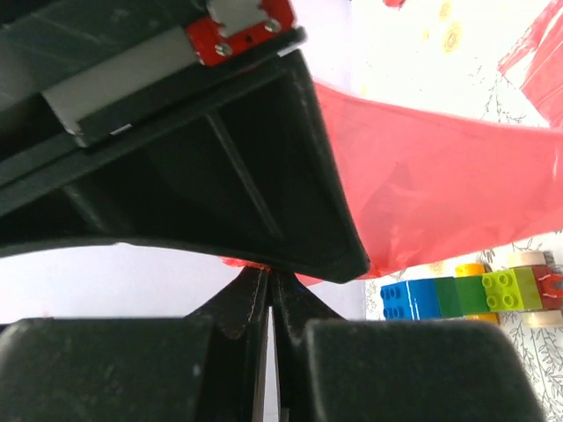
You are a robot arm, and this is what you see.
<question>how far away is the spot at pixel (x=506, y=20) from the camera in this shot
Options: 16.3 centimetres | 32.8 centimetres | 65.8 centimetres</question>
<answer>32.8 centimetres</answer>
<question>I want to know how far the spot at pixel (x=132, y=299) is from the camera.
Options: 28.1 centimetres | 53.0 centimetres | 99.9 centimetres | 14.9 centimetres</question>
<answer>53.0 centimetres</answer>
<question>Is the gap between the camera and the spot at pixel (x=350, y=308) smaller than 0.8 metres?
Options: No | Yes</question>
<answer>Yes</answer>
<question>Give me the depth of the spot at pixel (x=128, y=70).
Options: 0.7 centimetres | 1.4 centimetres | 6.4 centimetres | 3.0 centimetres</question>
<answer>6.4 centimetres</answer>
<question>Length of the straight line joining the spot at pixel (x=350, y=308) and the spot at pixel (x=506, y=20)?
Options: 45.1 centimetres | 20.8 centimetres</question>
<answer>45.1 centimetres</answer>
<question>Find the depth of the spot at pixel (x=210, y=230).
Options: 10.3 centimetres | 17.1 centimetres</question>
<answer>10.3 centimetres</answer>
